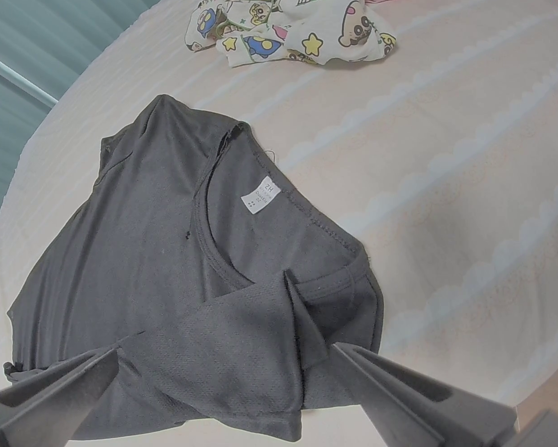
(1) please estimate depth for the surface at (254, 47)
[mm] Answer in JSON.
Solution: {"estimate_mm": 251}
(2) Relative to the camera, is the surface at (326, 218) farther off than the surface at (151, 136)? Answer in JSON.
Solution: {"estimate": false}
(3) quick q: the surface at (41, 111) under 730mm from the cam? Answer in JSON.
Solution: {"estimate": false}
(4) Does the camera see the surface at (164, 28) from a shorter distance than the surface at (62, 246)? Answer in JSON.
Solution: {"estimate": false}
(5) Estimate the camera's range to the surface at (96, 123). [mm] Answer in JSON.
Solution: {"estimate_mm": 400}
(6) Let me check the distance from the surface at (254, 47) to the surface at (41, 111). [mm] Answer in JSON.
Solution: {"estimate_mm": 1724}
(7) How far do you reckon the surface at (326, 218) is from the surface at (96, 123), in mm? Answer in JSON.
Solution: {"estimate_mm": 544}
